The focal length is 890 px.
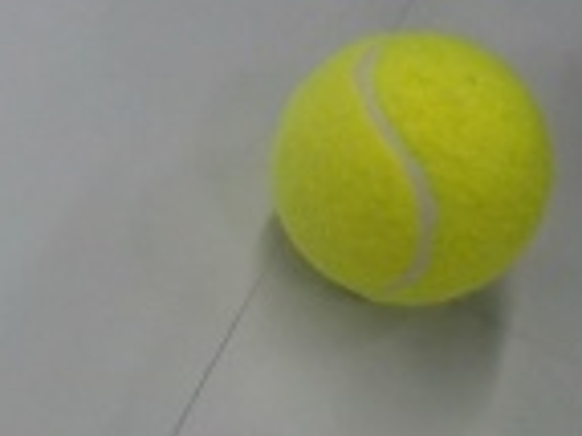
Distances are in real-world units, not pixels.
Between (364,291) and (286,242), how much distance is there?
0.04 metres

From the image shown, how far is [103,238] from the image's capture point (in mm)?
227

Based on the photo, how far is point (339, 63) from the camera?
8.21 inches

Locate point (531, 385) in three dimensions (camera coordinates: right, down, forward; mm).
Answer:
(61, 43, 236)

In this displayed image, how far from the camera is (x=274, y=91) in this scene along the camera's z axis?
279 millimetres

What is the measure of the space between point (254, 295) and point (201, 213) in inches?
1.12

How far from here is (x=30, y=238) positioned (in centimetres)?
22.0

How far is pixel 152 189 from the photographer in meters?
0.24

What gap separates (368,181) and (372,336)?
0.177 ft

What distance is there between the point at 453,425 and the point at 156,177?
0.332 feet

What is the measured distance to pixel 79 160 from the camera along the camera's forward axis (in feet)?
0.79

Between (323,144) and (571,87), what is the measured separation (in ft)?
0.51

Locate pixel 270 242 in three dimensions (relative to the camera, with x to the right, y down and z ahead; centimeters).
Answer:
(-0.6, 0.7, 24.1)

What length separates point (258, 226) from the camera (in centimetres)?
24.4

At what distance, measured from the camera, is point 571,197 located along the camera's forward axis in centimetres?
28.6

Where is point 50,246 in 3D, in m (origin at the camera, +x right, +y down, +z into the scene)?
(-0.061, 0.007, 0.220)

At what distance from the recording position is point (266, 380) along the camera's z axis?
0.21 metres

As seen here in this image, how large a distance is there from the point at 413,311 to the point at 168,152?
0.264 feet
